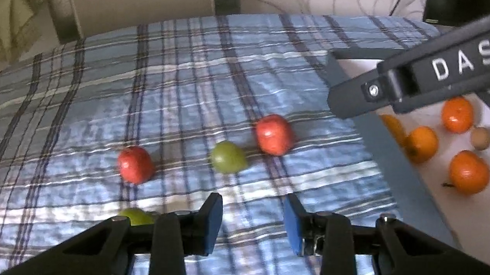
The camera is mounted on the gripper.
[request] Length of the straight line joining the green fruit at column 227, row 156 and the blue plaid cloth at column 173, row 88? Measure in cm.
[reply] 15.3 cm
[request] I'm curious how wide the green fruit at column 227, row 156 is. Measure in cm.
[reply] 2.7 cm
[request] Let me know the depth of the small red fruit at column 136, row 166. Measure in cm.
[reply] 21.7 cm
